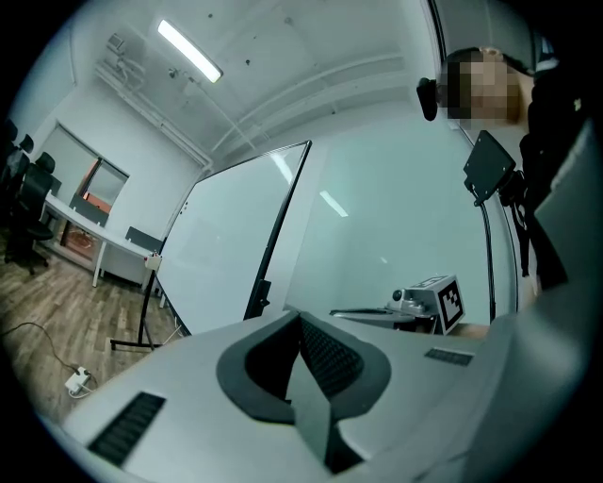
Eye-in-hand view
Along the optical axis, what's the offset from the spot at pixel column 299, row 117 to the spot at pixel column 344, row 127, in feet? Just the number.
-1.9
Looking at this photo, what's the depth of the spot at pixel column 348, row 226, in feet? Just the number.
2.2
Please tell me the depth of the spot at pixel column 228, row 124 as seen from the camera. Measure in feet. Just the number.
7.4
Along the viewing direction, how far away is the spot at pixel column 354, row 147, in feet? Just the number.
3.1
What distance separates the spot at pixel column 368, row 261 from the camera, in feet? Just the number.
1.8
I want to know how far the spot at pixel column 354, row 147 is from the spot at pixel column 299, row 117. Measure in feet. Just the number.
5.4
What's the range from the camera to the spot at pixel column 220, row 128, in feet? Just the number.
7.7
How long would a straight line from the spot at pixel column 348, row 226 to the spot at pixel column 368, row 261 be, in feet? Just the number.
0.7
